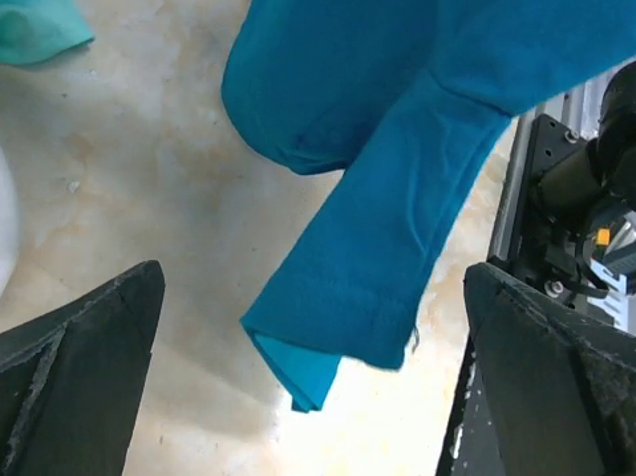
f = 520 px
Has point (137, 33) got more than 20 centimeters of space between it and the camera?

yes

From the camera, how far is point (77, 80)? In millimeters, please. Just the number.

320

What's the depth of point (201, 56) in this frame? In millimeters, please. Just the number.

367

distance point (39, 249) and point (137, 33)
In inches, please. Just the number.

6.7

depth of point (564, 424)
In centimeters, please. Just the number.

9.3

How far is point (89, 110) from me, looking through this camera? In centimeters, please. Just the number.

31.5

